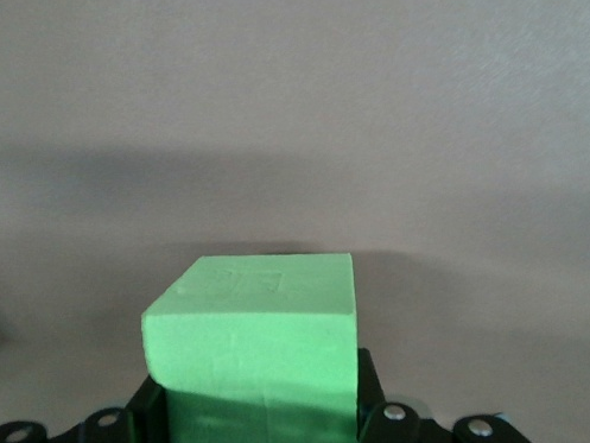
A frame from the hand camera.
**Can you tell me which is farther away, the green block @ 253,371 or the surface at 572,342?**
I think the surface at 572,342.

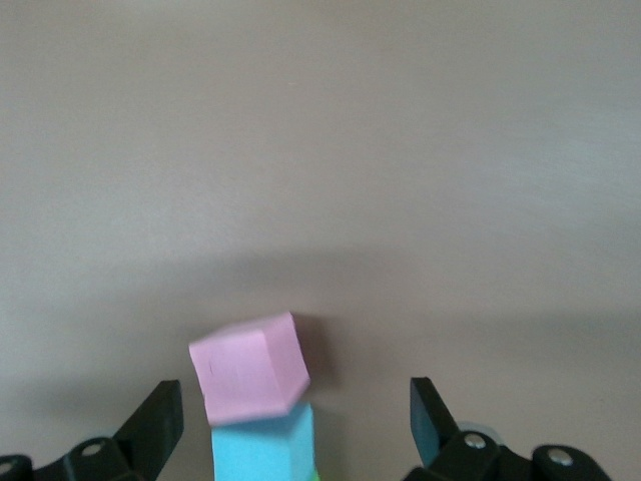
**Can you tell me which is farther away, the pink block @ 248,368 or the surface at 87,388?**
I think the surface at 87,388.

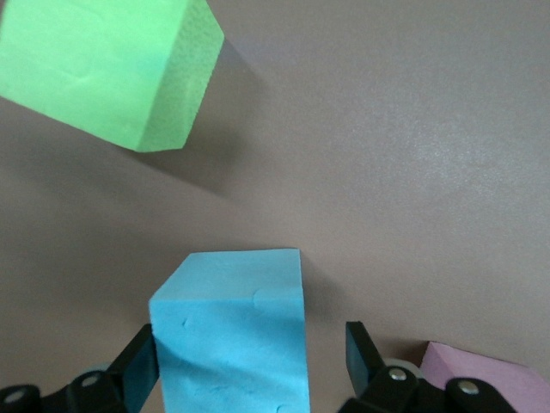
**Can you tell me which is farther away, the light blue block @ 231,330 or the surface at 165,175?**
I think the surface at 165,175.

